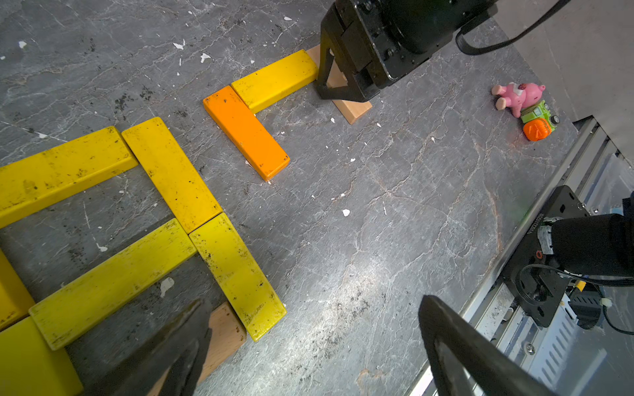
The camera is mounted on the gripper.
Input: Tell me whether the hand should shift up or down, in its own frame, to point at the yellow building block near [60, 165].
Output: Up
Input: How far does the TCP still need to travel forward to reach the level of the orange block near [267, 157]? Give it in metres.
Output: Roughly 0.127 m
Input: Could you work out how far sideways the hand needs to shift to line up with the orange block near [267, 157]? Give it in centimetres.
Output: 4.3 cm to the left
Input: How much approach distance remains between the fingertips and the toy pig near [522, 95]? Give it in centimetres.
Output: Roughly 28.5 cm
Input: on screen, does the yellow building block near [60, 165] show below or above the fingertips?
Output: Above
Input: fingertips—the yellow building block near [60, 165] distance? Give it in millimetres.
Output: Roughly 198 mm
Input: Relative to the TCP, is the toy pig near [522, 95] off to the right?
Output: Yep
